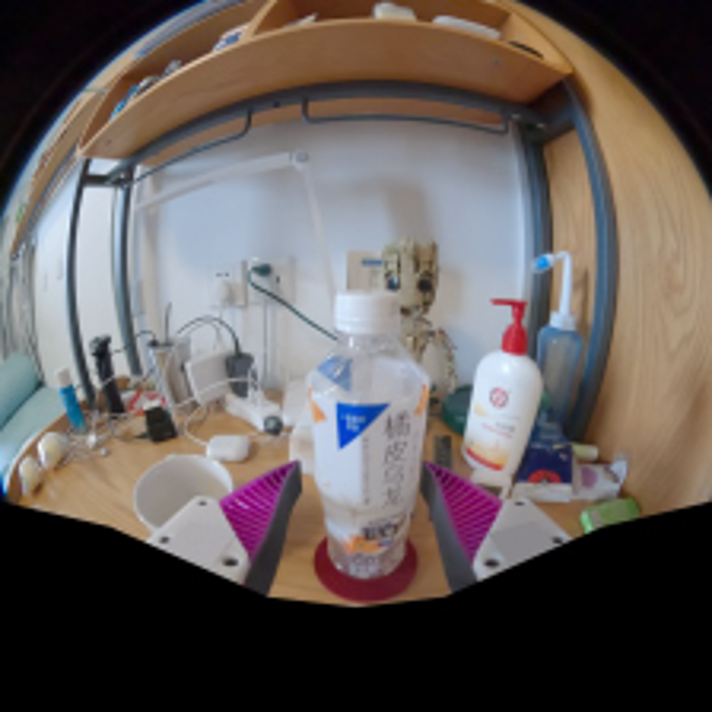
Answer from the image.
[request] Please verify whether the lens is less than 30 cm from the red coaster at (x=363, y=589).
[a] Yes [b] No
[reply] [a] Yes
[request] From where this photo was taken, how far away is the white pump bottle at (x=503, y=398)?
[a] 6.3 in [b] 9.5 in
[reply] [b] 9.5 in
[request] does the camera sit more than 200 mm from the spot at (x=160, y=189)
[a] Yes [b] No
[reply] [a] Yes
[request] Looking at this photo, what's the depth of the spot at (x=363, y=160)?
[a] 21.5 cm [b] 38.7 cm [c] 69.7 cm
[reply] [b] 38.7 cm
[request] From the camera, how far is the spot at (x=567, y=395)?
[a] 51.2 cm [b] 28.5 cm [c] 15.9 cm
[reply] [b] 28.5 cm
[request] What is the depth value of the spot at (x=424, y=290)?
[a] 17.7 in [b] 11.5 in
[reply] [b] 11.5 in
